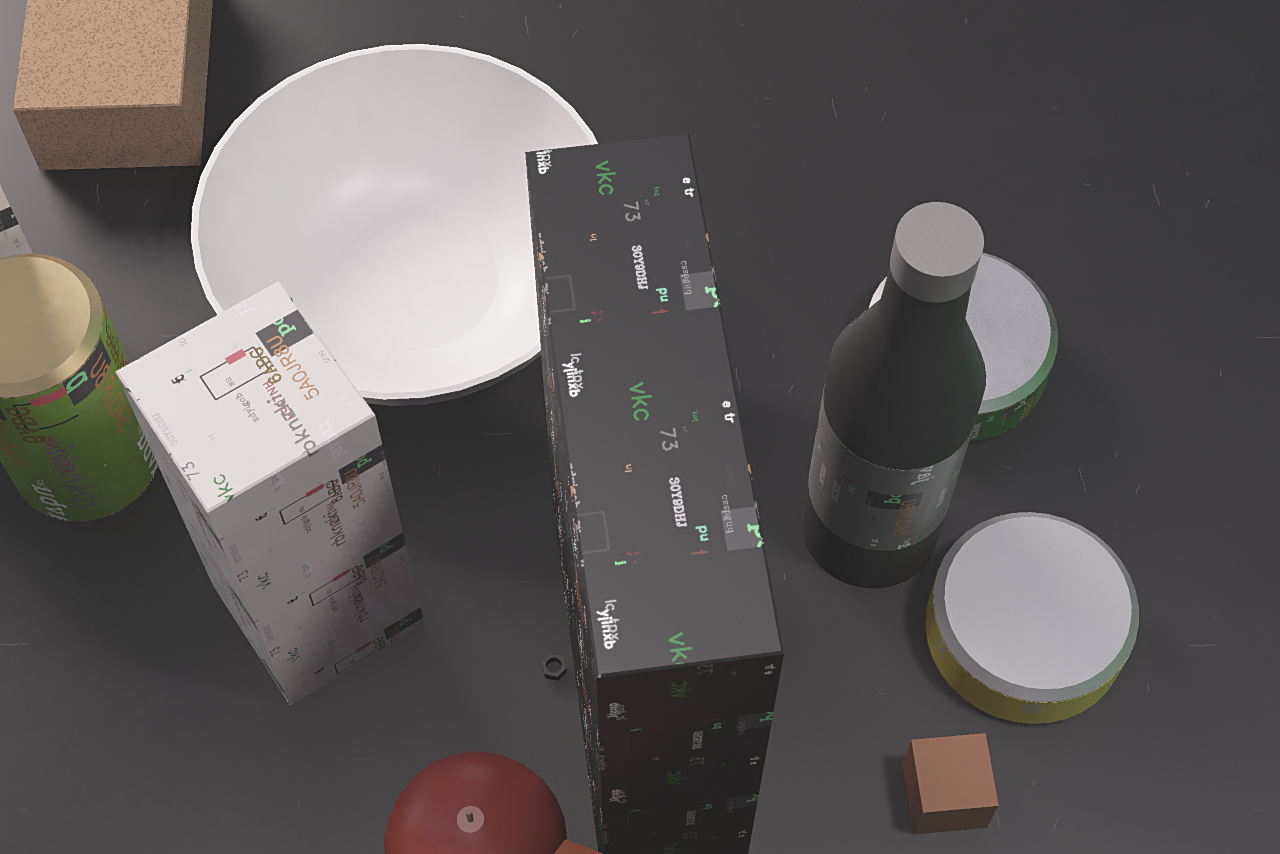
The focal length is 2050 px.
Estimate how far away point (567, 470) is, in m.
0.619
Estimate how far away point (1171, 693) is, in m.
0.865
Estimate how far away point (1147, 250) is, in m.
0.968
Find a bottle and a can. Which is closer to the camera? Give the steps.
Bottle: pixel (898, 408), depth ≈ 75.4 cm
Can: pixel (1031, 617), depth ≈ 84.3 cm
Depths: 75.4 < 84.3
Closer to the camera: bottle
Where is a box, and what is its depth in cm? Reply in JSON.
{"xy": [280, 488], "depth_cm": 71.0}
